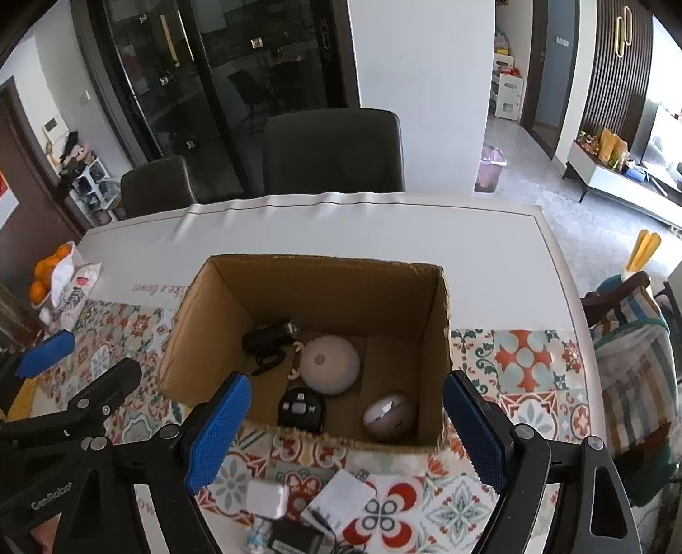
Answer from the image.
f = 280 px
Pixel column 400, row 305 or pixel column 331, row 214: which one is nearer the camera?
pixel column 400, row 305
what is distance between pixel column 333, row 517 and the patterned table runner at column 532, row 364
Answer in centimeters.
31.1
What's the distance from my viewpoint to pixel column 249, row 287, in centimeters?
29.7
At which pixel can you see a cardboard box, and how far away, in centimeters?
column 324, row 278, 26.0 centimeters
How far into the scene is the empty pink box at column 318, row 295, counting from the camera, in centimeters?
Empty pink box not visible
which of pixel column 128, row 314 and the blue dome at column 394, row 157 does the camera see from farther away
No blue dome visible
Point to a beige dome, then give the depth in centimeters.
column 331, row 365, 29.8 centimeters
